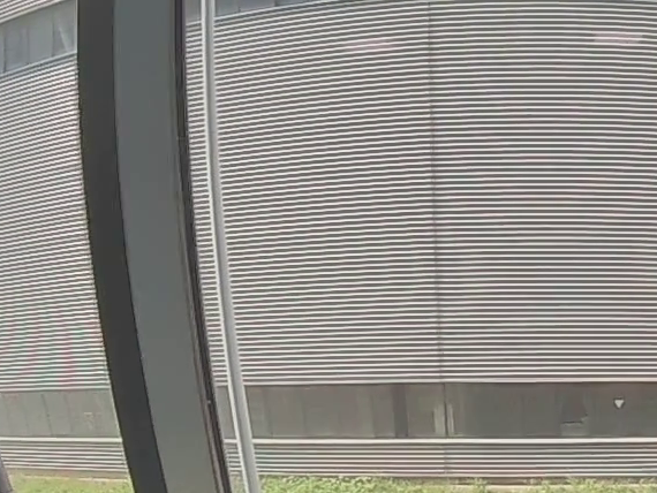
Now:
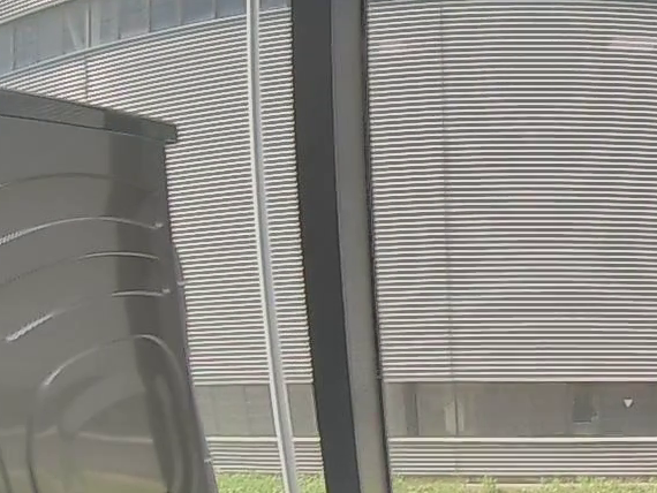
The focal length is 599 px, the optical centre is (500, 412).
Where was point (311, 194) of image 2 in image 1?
[100, 212]
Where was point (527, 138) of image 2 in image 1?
[345, 134]
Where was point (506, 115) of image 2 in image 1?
[322, 110]
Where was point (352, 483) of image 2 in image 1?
out of view
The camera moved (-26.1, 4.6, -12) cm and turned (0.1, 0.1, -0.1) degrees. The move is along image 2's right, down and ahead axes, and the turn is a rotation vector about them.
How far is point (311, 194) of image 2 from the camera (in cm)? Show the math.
Match in image 1: (100, 212)
Lens distortion: too large to triangulate
Depth by eye ≈ 79.4 cm
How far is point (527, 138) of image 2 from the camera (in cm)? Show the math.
Match in image 1: (345, 134)
Lens distortion: too large to triangulate
Depth by eye ≈ 90.2 cm
